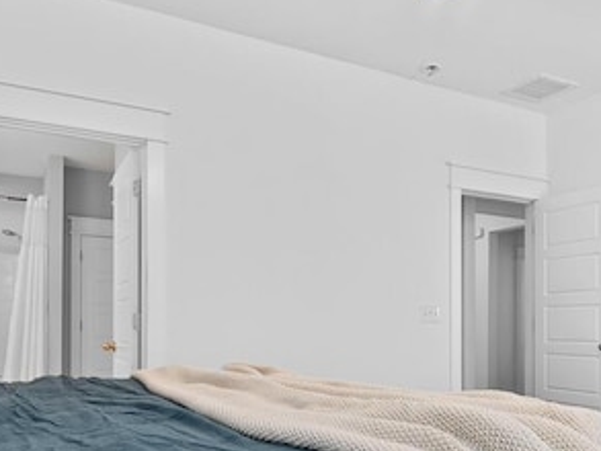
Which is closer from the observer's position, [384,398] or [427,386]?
[384,398]

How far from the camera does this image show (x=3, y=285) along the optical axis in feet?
21.2

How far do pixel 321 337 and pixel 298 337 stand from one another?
146 millimetres

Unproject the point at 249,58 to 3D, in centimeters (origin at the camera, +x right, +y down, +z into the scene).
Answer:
(-27, -92, 401)

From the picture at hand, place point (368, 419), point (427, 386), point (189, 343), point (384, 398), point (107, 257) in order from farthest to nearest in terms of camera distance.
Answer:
point (107, 257) → point (427, 386) → point (189, 343) → point (384, 398) → point (368, 419)

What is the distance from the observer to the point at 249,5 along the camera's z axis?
365 centimetres

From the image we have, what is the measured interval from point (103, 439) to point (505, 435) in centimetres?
79

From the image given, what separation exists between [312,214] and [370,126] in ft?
2.36

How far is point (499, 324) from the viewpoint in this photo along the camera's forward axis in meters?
6.88

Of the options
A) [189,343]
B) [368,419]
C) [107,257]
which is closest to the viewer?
[368,419]

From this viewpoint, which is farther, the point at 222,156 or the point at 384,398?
the point at 222,156

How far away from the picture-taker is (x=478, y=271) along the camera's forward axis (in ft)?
23.0

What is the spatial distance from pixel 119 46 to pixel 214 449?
2868 millimetres

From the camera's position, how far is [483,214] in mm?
6545

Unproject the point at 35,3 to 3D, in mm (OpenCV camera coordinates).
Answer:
(-1226, -1032, 3532)

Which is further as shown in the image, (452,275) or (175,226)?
(452,275)

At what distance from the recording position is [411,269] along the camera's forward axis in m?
4.31

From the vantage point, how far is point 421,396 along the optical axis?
1603 millimetres

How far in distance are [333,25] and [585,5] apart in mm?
1311

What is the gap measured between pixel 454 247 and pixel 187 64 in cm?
199

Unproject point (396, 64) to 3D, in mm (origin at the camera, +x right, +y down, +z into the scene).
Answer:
(605, -975, 4279)

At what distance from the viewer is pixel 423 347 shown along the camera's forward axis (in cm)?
427

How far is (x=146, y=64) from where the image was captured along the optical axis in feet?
12.3
